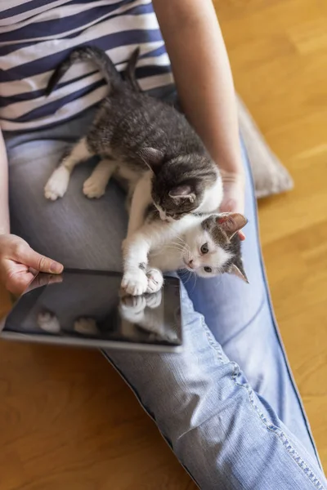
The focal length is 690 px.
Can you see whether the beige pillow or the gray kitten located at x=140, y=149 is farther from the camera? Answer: The beige pillow is the farther one.
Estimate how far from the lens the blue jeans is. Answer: Roughly 0.988 metres.
